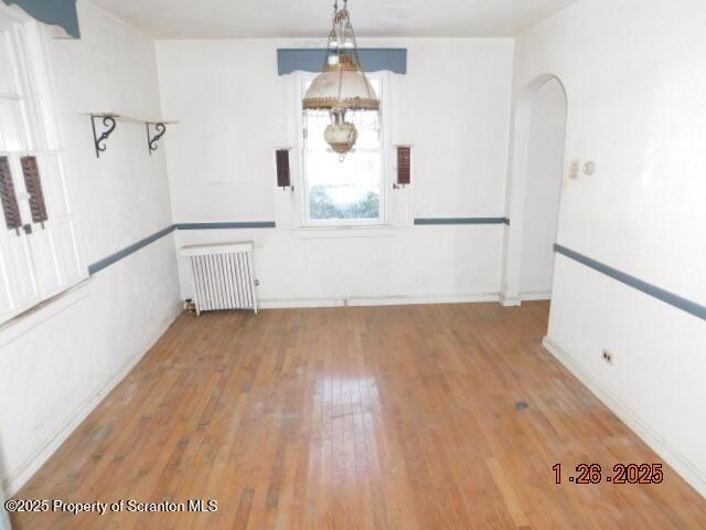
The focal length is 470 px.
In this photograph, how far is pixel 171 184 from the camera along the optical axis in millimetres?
4691

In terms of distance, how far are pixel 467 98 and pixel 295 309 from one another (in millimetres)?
2758

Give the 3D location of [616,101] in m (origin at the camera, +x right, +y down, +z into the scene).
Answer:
(1.63, -1.01, 2.89)

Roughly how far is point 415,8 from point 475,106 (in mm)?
1423

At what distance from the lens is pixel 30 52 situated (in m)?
2.64

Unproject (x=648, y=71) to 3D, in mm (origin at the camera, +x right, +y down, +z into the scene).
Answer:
(1643, -1078, 2602)

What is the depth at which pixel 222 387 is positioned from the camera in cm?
342

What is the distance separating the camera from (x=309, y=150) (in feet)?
15.4

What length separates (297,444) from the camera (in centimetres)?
277

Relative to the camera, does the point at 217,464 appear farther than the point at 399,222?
No

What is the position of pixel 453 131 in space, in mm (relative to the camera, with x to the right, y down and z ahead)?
(1009, -1328, 4668)

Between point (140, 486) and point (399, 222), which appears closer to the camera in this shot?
point (140, 486)

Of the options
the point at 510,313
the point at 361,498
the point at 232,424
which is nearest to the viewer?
the point at 361,498

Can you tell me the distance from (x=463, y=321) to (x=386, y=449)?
2130 mm

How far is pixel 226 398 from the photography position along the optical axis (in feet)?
10.7

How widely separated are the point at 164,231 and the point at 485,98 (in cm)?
339

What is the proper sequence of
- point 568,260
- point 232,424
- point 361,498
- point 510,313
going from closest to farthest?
point 361,498 → point 232,424 → point 568,260 → point 510,313

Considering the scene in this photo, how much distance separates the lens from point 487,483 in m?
2.44

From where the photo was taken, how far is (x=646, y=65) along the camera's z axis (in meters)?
2.61

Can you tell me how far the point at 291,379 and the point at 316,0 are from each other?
271 centimetres

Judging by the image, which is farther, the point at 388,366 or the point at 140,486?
the point at 388,366

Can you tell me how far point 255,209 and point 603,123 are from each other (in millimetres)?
3174

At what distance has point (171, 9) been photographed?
3.39 m
